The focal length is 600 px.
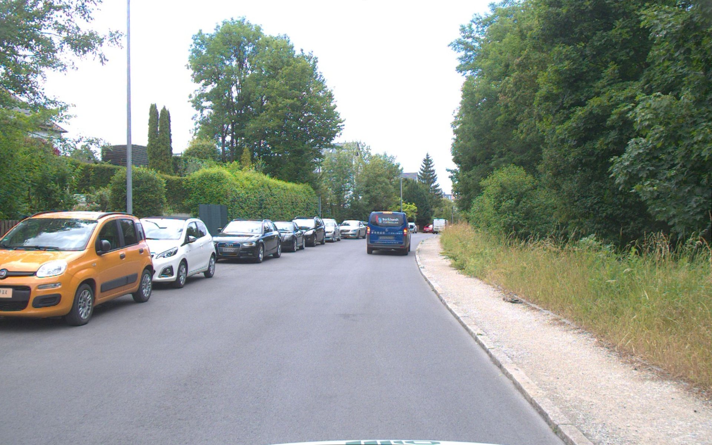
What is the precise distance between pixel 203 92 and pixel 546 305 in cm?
4472

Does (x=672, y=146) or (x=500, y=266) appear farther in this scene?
(x=500, y=266)

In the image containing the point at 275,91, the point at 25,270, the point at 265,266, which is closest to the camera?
the point at 25,270

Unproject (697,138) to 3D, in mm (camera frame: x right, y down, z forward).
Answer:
(5408, -1229, 9639)

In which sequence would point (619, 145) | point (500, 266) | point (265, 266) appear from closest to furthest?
point (500, 266), point (619, 145), point (265, 266)

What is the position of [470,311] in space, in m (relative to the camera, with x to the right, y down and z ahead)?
(1.78, 1.44, 9.82)

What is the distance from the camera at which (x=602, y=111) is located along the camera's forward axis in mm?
15452

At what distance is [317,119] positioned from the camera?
5028 cm

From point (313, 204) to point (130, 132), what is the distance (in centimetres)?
2936

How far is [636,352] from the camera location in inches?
249

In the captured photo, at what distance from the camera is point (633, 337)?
652 centimetres

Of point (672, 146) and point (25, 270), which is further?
point (672, 146)

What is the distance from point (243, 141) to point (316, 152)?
242 inches

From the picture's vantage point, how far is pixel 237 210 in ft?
95.7

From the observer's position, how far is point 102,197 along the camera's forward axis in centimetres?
2472

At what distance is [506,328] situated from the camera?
8.24 metres

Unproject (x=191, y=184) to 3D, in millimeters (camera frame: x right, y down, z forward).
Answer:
(-8147, -1586, 28669)

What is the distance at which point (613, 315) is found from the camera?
23.8 feet

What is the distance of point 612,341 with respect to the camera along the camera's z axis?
6.92 metres

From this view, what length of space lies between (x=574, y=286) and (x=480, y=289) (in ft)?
13.1

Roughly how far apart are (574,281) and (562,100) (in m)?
10.1

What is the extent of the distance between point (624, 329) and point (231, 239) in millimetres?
14834

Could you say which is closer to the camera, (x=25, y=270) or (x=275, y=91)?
(x=25, y=270)
